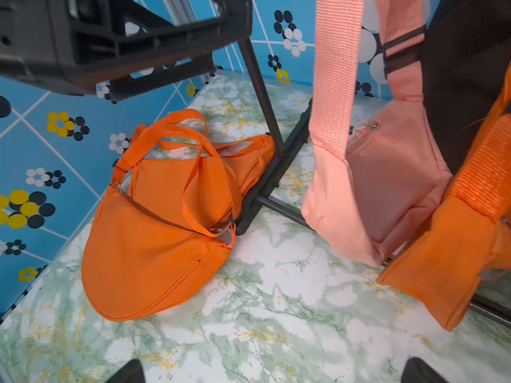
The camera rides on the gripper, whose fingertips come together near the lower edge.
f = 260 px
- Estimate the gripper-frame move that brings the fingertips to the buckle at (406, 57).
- Right by 159 mm, up by 111 mm, forward by 295 mm.
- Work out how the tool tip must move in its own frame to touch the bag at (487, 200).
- Right by 145 mm, up by 22 mm, forward by 102 mm.
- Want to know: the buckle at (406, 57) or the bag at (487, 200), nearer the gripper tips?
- The bag.
